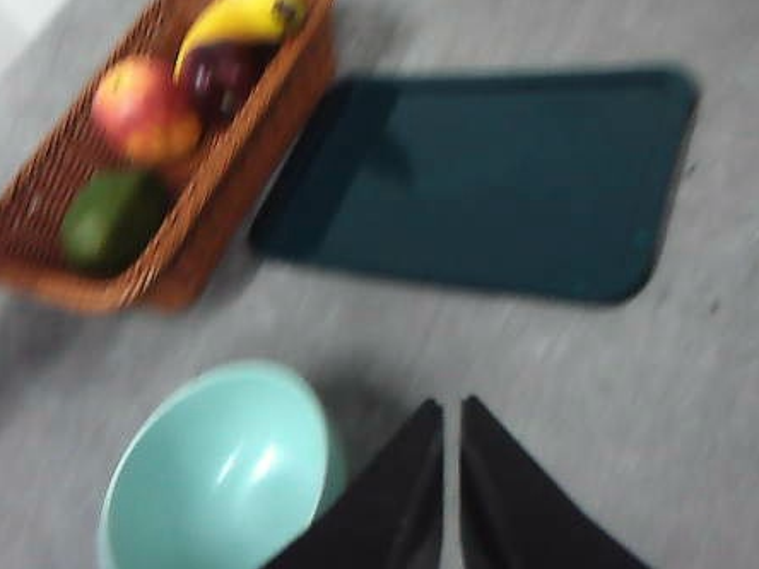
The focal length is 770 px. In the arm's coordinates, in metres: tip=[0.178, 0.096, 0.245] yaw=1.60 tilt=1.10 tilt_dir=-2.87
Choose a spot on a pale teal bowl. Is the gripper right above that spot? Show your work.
Pale teal bowl: at (231, 470)
Where the gripper would land: below the picture
Gap right in the picture ~ -0.220 m
Gap up in the picture ~ 0.104 m
Picture right, in the arm's axes = (cos(yaw), sin(yaw)) = (cos(1.60), sin(1.60)) = (-0.029, 1.000)
Picture up, in the arm's axes = (-sin(yaw), cos(yaw)) = (-1.000, -0.029)
Move = gap right * picture right + gap up * picture up = -0.220 * (-0.029, 1.000) + 0.104 * (-1.000, -0.029) = (-0.098, -0.223) m
New position = tip + move = (0.178, 0.096) + (-0.098, -0.223) = (0.080, -0.127) m
Distance to move = sqrt((-0.098)**2 + (-0.223)**2) = 0.244 m
Lined up (within 0.02 m)? 0.244 >= 0.02, so no
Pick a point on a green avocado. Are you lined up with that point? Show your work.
Green avocado: at (120, 207)
Where the gripper would land: below the picture
Gap right in the picture ~ -0.311 m
Gap up in the picture ~ 0.282 m
Picture right, in the arm's axes = (cos(yaw), sin(yaw)) = (cos(1.60), sin(1.60)) = (-0.029, 1.000)
Picture up, in the arm's axes = (-sin(yaw), cos(yaw)) = (-1.000, -0.029)
Move = gap right * picture right + gap up * picture up = -0.311 * (-0.029, 1.000) + 0.282 * (-1.000, -0.029) = (-0.273, -0.319) m
New position = tip + move = (0.178, 0.096) + (-0.273, -0.319) = (-0.095, -0.223) m
Distance to move = sqrt((-0.273)**2 + (-0.319)**2) = 0.420 m
Lined up (within 0.02 m)? 0.420 >= 0.02, so no
